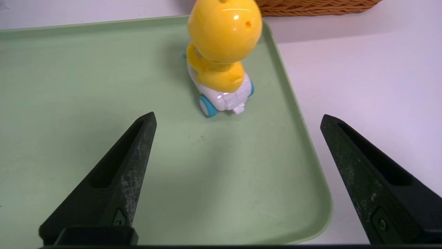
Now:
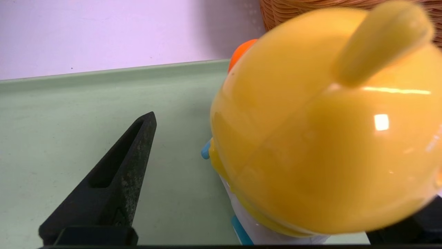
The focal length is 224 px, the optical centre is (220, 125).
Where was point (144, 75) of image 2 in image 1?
[138, 26]
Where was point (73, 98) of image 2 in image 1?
[90, 40]
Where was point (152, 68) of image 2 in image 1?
[143, 20]
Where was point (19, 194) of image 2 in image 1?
[69, 96]
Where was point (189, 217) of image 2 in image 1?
[175, 103]
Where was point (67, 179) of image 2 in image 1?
[97, 87]
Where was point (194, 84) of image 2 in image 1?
[171, 32]
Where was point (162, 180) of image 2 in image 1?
[157, 86]
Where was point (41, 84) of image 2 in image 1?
[65, 30]
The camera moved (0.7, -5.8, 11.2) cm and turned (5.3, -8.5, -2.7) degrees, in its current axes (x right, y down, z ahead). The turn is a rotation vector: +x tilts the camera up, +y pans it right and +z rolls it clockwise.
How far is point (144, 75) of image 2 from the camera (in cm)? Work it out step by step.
In image 1: (138, 26)
Lens distortion: small
Corrected for the turn = (138, 26) rotated by (-5.3, 8.5, 2.7) degrees = (180, 51)
Parallax in x = 180 − 144 = 36 px
Pixels from centre = 180 − 220 = -40 px
Depth = (focal length × move right − pixels from centre × move ahead) / parallax = (224 × 0.7 − (-40) × 11.2) / 36 = (156.8 − (-448)) / 36 = 604.8 / 36 = 16.8 cm
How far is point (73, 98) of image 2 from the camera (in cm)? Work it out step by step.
In image 1: (90, 40)
Lens distortion: small
Corrected for the turn = (90, 40) rotated by (-5.3, 8.5, 2.7) degrees = (137, 63)
Parallax in x = 137 − 73 = 64 px
Pixels from centre = 137 − 220 = -83 px
Depth = (focal length × move right − pixels from centre × move ahead) / parallax = (224 × 0.7 − (-83) × 11.2) / 64 = (156.8 − (-929.6)) / 64 = 1086.4 / 64 = 17.0 cm
